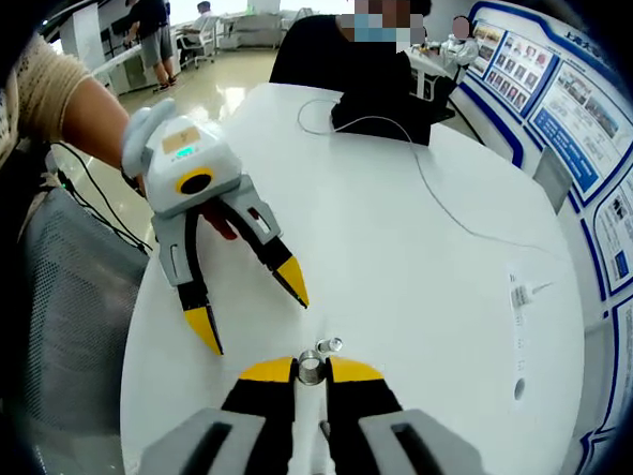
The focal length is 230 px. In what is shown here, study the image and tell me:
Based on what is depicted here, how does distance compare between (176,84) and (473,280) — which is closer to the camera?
(473,280)

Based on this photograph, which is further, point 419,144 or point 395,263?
point 419,144

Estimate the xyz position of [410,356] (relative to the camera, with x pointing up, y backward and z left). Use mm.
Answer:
(-137, -221, -111)

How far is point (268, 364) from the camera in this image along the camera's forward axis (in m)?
0.09

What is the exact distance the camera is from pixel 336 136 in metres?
0.40

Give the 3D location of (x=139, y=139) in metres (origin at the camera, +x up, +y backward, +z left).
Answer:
(0.066, -0.104, 0.114)

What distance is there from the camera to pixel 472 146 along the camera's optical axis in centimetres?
52.8

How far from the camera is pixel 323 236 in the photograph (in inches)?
11.19

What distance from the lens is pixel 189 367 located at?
180 mm

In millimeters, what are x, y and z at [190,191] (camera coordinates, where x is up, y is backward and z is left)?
(33, -135, 86)

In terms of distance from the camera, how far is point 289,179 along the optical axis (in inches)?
12.82

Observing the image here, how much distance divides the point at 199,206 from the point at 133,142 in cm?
8.9

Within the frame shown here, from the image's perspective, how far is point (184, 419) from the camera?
0.15m

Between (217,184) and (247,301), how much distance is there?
0.431 ft

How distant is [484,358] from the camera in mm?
225

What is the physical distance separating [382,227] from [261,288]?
18.1 cm

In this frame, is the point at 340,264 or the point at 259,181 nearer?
the point at 340,264

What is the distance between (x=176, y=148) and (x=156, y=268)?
0.19 m

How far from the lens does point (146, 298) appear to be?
0.676ft

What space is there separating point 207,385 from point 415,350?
236mm

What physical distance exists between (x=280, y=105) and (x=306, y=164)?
0.704ft

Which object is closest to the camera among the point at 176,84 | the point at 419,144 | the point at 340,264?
the point at 340,264

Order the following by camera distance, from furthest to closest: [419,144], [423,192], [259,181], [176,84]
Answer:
[176,84] → [419,144] → [423,192] → [259,181]
